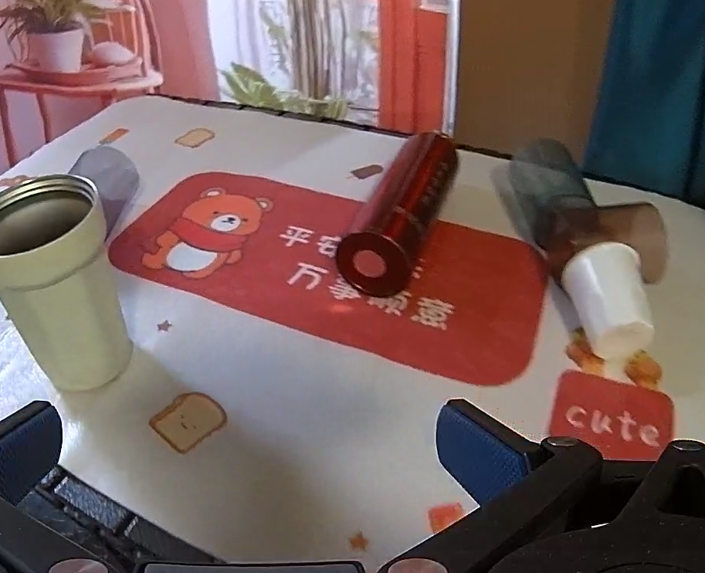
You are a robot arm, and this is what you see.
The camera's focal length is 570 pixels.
From where the picture was taken, the surface at (205, 260) is about 0.49 m away.
The distance of the surface at (187, 439) from the surface at (140, 382) is about 0.06 m.
Relative to the camera, the surface at (187, 439) sits at a depth of 0.35 m.
In this image, the depth of the surface at (69, 418) is roughly 0.35 m.
Seen from the camera, the surface at (236, 311) lies at a depth of 0.44 m.
In the depth comparison of the surface at (82, 182) and the surface at (689, 377), the closer one is the surface at (82, 182).
